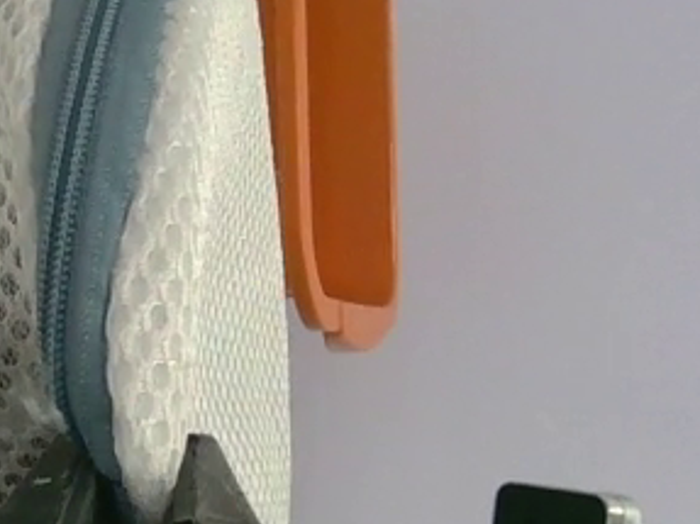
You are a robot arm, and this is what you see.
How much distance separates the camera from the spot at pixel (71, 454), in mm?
The depth is 120 mm.

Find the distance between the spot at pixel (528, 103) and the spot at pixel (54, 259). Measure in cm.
They're about 78.6 cm apart.

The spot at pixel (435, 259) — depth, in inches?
Roughly 33.6 in from the viewpoint.

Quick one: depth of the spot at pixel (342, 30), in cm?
It's roughly 72.0 cm from the lens.

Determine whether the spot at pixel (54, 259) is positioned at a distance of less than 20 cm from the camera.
yes

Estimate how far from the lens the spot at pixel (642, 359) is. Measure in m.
Approximately 0.806 m.

